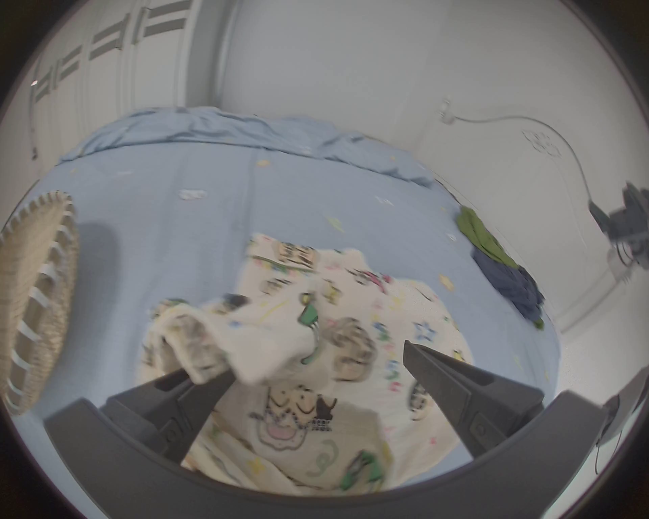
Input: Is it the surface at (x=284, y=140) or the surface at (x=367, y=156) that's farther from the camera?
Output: the surface at (x=367, y=156)
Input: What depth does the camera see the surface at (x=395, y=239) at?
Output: approximately 0.314 m
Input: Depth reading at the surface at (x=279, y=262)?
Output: approximately 0.192 m
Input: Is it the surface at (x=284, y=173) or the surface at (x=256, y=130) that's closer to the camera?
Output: the surface at (x=284, y=173)
